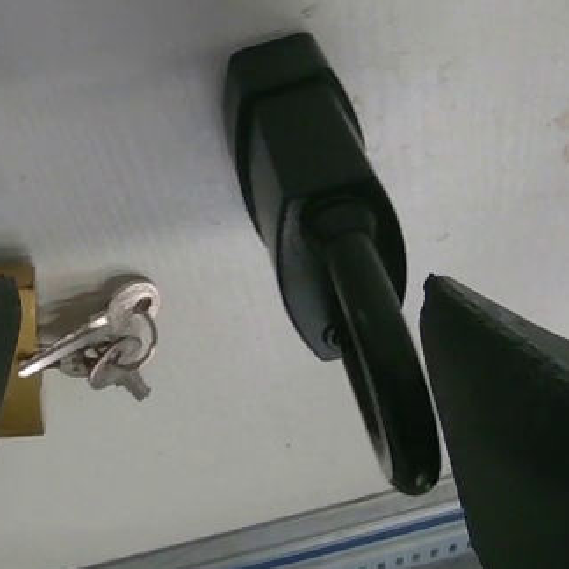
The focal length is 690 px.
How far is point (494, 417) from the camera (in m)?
0.107
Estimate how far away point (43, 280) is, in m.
0.189
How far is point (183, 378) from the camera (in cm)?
23.1
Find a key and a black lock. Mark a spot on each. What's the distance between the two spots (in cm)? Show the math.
Key: pixel (127, 350), depth ≈ 20.6 cm
Black lock: pixel (316, 204), depth ≈ 11.8 cm
Offset in the image plane ≈ 6.2 cm
Depth offset = 20.6 − 11.8 = 8.8 cm
Straight-line distance = √(offset in the image plane² + depth offset²) = √(6.2² + 8.8²) = 10.8 cm
